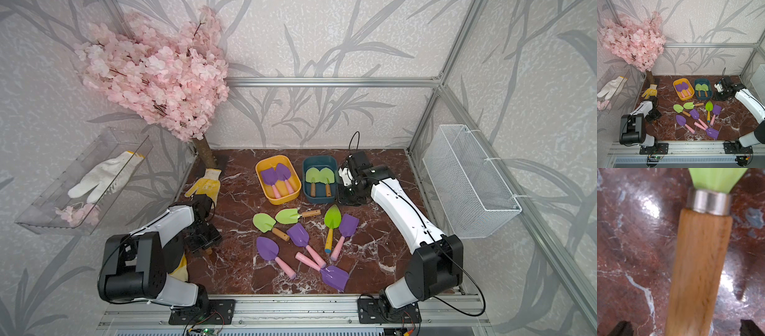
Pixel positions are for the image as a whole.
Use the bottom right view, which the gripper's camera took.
depth of the surface at 678,285: 7 centimetres
proximity winner the surface at 675,170 vs the surface at 630,256: The surface at 675,170
closer to camera (the surface at 655,265 vs the surface at 673,307): The surface at 673,307
the surface at 653,194 range from camera: 8 centimetres
